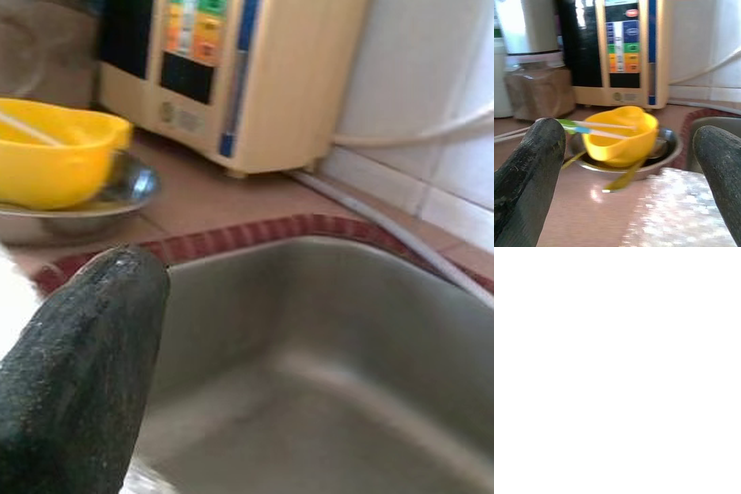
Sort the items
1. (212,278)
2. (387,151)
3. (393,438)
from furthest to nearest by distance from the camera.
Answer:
(387,151) → (393,438) → (212,278)

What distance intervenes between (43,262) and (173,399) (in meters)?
0.166

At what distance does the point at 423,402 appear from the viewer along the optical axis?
0.461 metres

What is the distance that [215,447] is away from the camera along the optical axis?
0.428 metres

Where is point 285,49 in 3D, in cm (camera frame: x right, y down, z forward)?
(3.3, -16.5, 45.1)

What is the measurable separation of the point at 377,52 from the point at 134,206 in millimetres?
333

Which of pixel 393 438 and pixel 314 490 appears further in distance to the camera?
pixel 393 438

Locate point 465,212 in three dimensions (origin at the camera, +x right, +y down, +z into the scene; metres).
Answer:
(0.211, -0.034, 0.505)

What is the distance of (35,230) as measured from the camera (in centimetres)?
31.5

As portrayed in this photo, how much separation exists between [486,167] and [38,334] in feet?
1.614

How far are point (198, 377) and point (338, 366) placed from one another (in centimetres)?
13.8

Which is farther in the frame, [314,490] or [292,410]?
[292,410]

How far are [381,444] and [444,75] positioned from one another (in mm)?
345

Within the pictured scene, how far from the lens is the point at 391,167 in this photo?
55.2 centimetres

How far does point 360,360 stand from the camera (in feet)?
1.618

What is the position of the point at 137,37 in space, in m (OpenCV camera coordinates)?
(-0.103, -0.200, 0.527)

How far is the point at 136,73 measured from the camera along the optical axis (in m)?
0.538

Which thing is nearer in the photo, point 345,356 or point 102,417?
point 102,417

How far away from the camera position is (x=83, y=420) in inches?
2.55

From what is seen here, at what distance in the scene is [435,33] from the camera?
50.0 cm

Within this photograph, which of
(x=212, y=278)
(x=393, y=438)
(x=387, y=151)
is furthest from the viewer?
(x=387, y=151)

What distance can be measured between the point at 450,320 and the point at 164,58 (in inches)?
13.57

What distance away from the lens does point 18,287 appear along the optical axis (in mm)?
213
